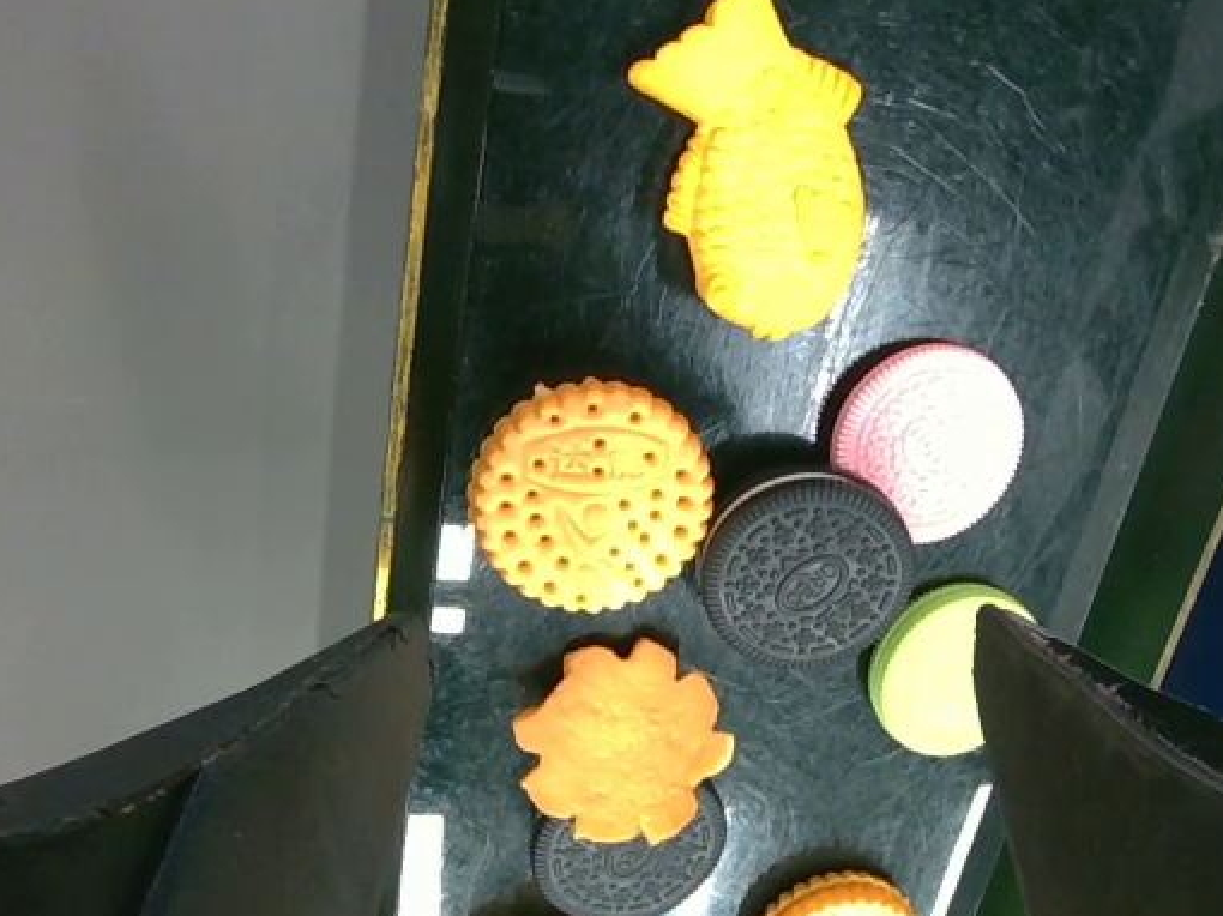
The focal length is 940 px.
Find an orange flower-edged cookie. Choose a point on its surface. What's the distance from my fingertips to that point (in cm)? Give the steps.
Where the fingertips would meet: at (696, 633), depth ≈ 14.9 cm
Orange flower-edged cookie: at (627, 739), depth ≈ 19.8 cm
Forward = object depth − fingertip depth = 19.8 − 14.9 = 4.9 cm
Right of the fingertips ≈ -1.4 cm
Down from the fingertips ≈ 2.9 cm
Distance = √(forward² + right² + down²) = √(4.9² + (-1.4)² + 2.9²) = 5.9 cm
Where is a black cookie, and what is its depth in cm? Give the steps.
Position in the image: (809, 552)
Opposite edges: (701, 569), (912, 569)
Span in pixels = 912 − 701 = 211 px
True span ≈ 4.5 cm
Depth = focal length × true span ÷ span in pixels = 940 × 4.5 ÷ 211 = 20.0 cm
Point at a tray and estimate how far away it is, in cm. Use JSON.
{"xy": [1065, 121], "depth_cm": 19.1}
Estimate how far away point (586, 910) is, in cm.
21.8
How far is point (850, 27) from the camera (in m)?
0.175
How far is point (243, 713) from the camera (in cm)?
10.0
